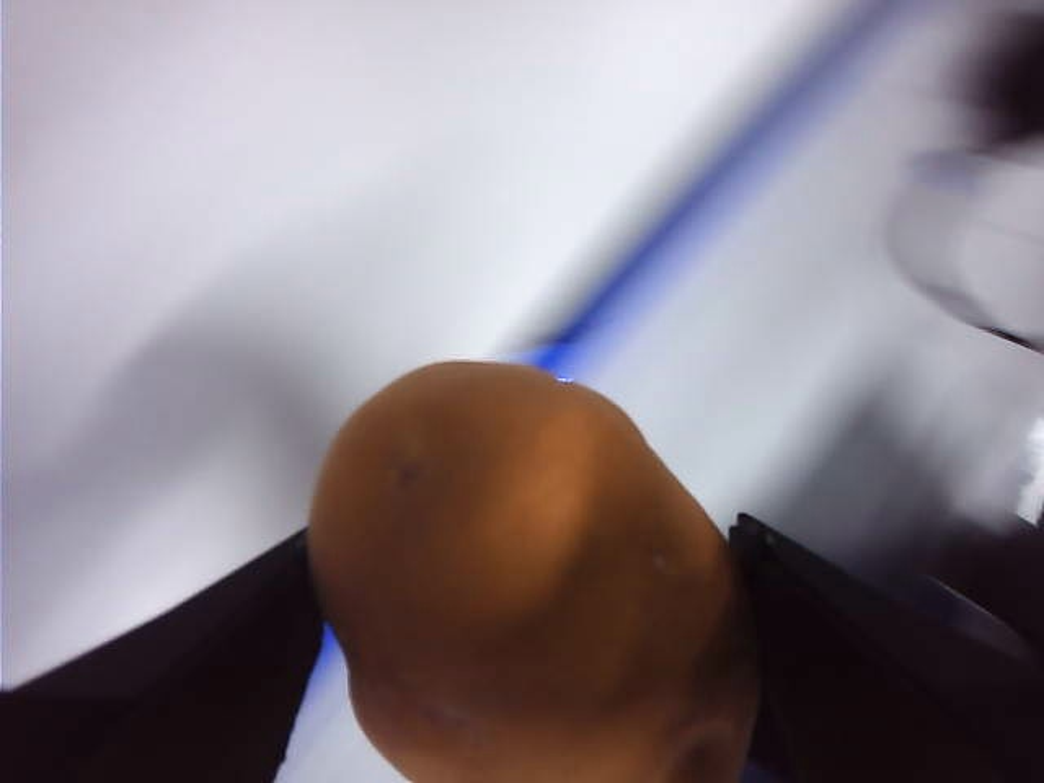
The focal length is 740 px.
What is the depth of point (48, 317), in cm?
18.8
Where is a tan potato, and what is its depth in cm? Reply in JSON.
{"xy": [534, 607], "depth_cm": 9.2}
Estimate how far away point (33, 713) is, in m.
0.07
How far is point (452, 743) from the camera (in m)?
0.10
